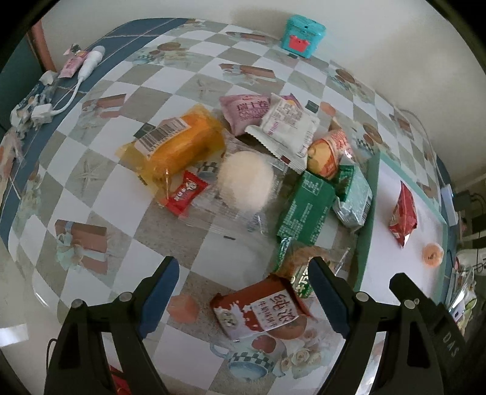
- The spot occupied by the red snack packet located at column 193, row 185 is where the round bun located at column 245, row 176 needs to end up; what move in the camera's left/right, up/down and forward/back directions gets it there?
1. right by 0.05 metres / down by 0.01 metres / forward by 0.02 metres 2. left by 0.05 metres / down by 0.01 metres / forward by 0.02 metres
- 2. left by 0.05 metres / down by 0.01 metres / forward by 0.02 metres
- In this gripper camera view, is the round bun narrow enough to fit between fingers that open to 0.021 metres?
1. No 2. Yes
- 1. No
